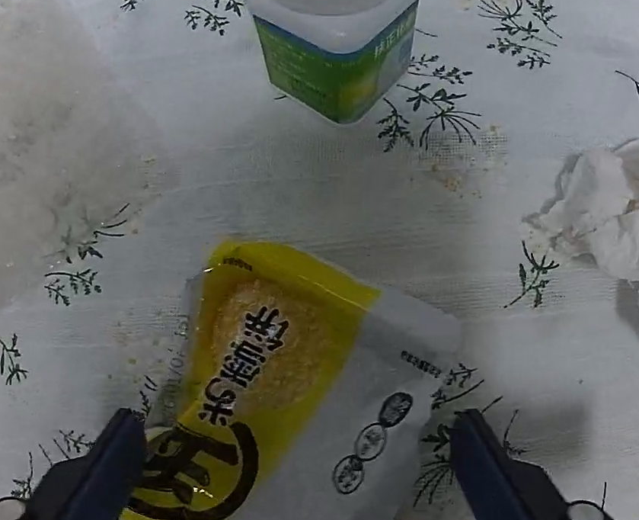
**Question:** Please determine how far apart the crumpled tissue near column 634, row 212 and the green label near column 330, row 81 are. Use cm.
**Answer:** 9.9 cm

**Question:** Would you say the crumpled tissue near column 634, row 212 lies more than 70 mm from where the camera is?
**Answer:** Yes

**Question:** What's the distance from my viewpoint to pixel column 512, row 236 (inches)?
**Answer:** 5.5 in

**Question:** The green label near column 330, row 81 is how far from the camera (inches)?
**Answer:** 5.1 in

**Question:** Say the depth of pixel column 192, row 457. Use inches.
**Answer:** 4.4 in

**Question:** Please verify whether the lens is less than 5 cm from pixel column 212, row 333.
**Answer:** No

